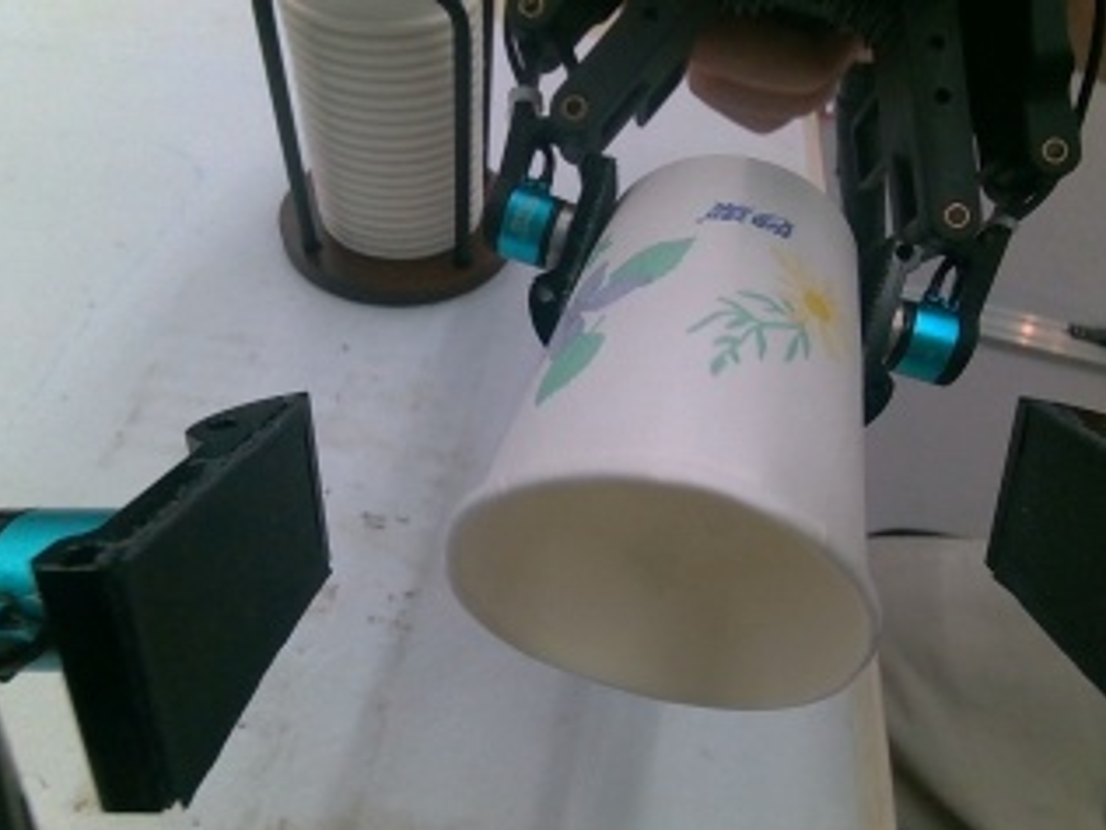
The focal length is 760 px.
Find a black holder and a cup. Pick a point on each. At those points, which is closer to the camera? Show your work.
Black holder: pixel (379, 281), depth ≈ 31.8 cm
Cup: pixel (656, 530), depth ≈ 10.0 cm
Compare the depths: 10.0 < 31.8
Closer: cup
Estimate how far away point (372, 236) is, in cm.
31.7
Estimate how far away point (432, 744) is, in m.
0.22
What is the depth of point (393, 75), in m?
0.26
